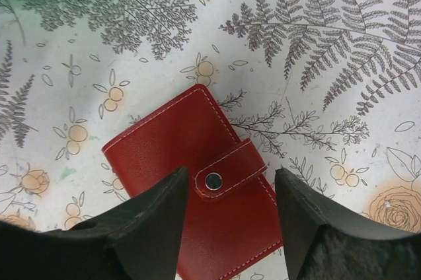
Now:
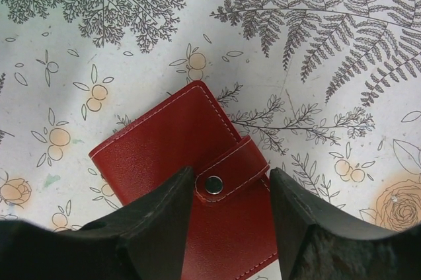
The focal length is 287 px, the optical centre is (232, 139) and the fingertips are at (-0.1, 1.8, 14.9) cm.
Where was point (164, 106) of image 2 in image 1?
[168, 107]
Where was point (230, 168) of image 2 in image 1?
[229, 167]
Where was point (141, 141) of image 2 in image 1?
[148, 138]
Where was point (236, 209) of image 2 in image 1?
[235, 204]
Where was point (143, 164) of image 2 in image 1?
[148, 160]
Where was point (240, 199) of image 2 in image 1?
[238, 196]
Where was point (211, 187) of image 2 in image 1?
[211, 183]
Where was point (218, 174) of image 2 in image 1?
[218, 171]
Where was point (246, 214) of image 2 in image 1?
[244, 210]
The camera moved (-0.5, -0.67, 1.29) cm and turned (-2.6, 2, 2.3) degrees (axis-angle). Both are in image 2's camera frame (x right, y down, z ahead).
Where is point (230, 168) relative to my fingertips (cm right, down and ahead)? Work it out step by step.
Same point in image 1: (229, 167)
Lens distortion: small
Without the rotation = (229, 167) rotated by (2.6, -2, -2.3) degrees = (220, 154)
Disparity in y = 154 − 168 = -14 px
Pixels from centre = 154 − 139 = 15 px
Depth = (focal length × move down − pixels from centre × move ahead) ÷ disparity = (287 × (-0.67) − 15 × 1.29) ÷ (-14) = (-192.29 − 19.35) ÷ (-14) = -211.64 ÷ (-14) = 15.1 cm
Right of the camera = (x − centre x) × depth ÷ focal length = (230 − 232) × 15.1 ÷ 287 = -0.1 cm
Down from the camera = (y − centre y) × depth ÷ focal length = (168 − 139) × 15.1 ÷ 287 = 1.5 cm
From the fingertips = (right, down, depth) − fingertips = (-0.1, 1.5, 15.1) − (-0.1, 1.8, 14.9) = (0.0, -0.3, 0.2) cm
Is that point where the fingertips would close? yes
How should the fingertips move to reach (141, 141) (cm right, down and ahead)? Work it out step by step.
Same point in image 1: (148, 138)
Lens distortion: small
Without the rotation = (148, 138) rotated by (2.6, -2, -2.3) degrees = (137, 129)
Disparity in y = 129 − 141 = -12 px
Pixels from centre = 129 − 139 = -10 px
Depth = (focal length × move down − pixels from centre × move ahead) ÷ disparity = (287 × (-0.67) − (-10) × 1.29) ÷ (-12) = (-192.29 − (-12.9)) ÷ (-12) = -179.39 ÷ (-12) = 14.9 cm
Right of the camera = (x − centre x) × depth ÷ focal length = (141 − 232) × 14.9 ÷ 287 = -4.7 cm
Down from the camera = (y − centre y) × depth ÷ focal length = (141 − 139) × 14.9 ÷ 287 = 0.1 cm
From the fingertips = (right, down, depth) − fingertips = (-4.7, 0.1, 14.9) − (-0.1, 1.8, 14.9) = (-4.6, -1.7, 0.0) cm
Is that point where the fingertips would close? maybe
